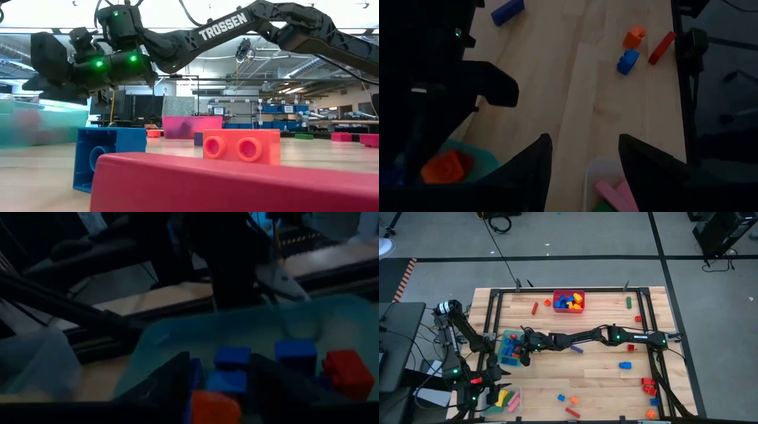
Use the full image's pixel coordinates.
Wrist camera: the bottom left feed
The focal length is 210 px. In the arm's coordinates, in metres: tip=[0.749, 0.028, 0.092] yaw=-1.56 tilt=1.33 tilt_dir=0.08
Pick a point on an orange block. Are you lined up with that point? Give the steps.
Orange block: pixel (215, 412)
Where the gripper would land if lowered straight down: (234, 400)
Error right in the image ≈ -0.013 m
Error up in the image ≈ -0.005 m
Image right, in the arm's axes = (cos(yaw), sin(yaw)) = (cos(-1.56), sin(-1.56)) = (0.011, -1.000)
Image up, in the arm's axes = (-sin(yaw), cos(yaw)) = (1.000, 0.011)
Move = error right × image right + error up × image up = -0.013 × (0.011, -1.000) + (-0.005) × (1.000, 0.011) = (-0.005, 0.013) m
Target = tip + move = (0.749, 0.028) + (-0.005, 0.013) = (0.744, 0.041) m
Length of the move = √((-0.005)² + 0.013²) = 0.014 m
Lined up (within 0.02 m)? 0.014 < 0.02, so yes
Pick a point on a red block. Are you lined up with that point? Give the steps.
Red block: pixel (347, 371)
Where the gripper would land if lowered straight down: (234, 400)
Error right in the image ≈ 0.081 m
Error up in the image ≈ 0.021 m
Image right, in the arm's axes = (cos(yaw), sin(yaw)) = (cos(-1.56), sin(-1.56)) = (0.011, -1.000)
Image up, in the arm's axes = (-sin(yaw), cos(yaw)) = (1.000, 0.011)
Move = error right × image right + error up × image up = 0.081 × (0.011, -1.000) + 0.021 × (1.000, 0.011) = (0.022, -0.081) m
Target = tip + move = (0.749, 0.028) + (0.022, -0.081) = (0.771, -0.053) m
Length of the move = √(0.022² + (-0.081)²) = 0.084 m
Lined up (within 0.02 m)? 0.084 ≥ 0.02, so no
